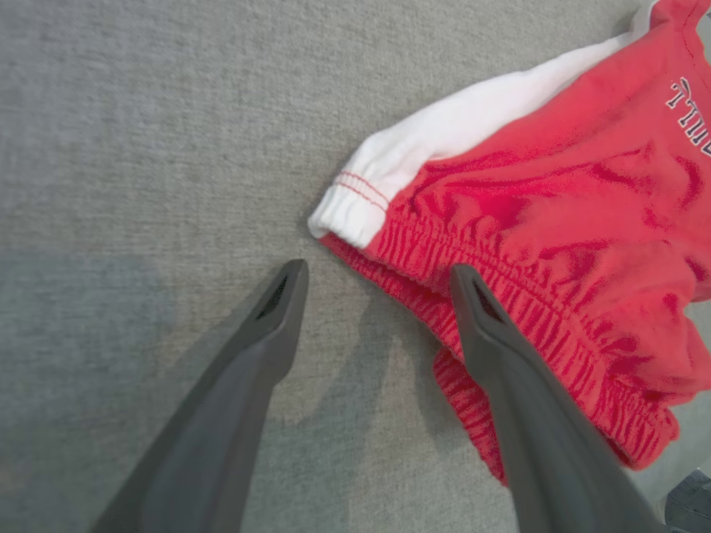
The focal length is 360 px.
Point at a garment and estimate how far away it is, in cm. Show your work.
Position in the image: (589, 206)
Endpoints: (503, 101), (662, 448)
Span in the image = √((662 - 503)² + (448 - 101)²) = 382 px
Real span ≈ 14.1 cm
Distance from the camera = focal length × real span / span in the image = 360 × 14.1 / 382 = 13.3 cm
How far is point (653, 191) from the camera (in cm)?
17.2
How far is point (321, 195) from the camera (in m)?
0.109
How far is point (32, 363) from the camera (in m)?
0.075
